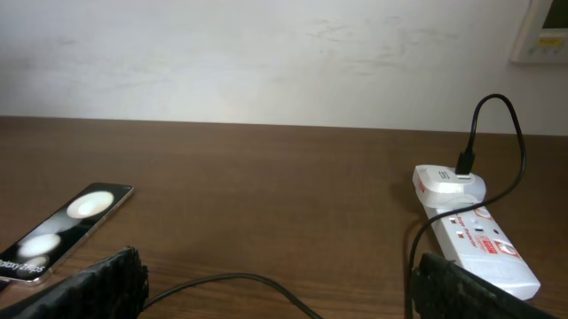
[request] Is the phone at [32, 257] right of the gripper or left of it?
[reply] left
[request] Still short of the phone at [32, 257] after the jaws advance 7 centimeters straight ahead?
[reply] yes
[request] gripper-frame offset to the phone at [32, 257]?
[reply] 27.0 centimeters to the left, 15.4 centimeters down, 16.2 centimeters forward
